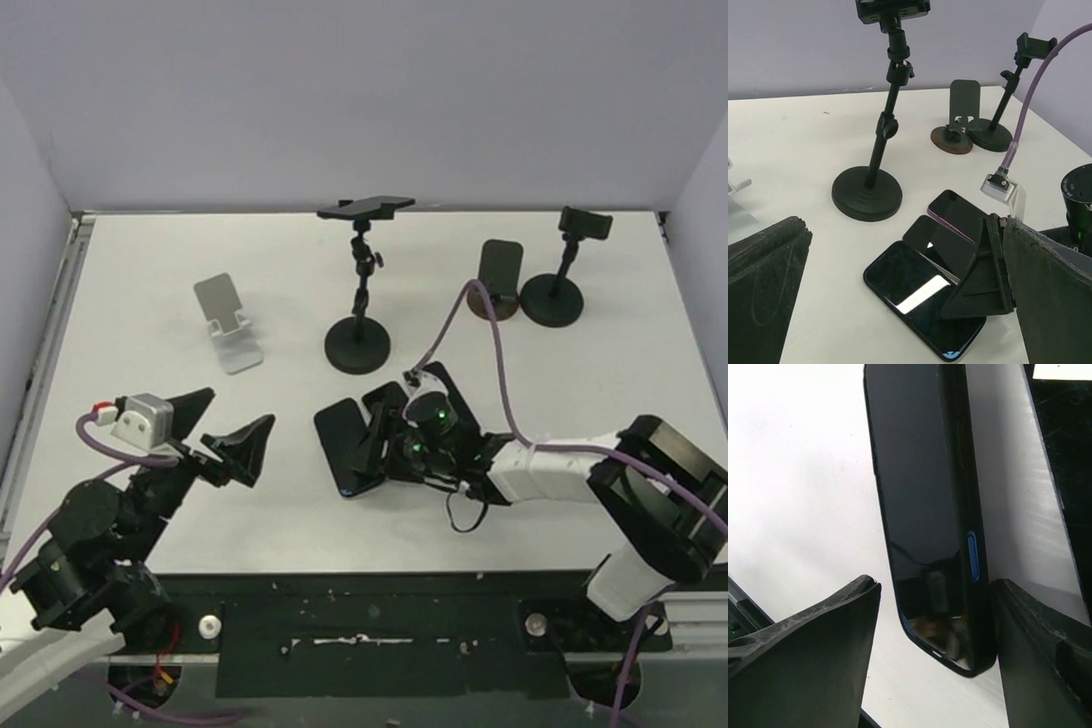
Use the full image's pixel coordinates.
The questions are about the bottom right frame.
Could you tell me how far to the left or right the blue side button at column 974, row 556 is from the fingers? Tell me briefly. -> Just about 16 millimeters right.
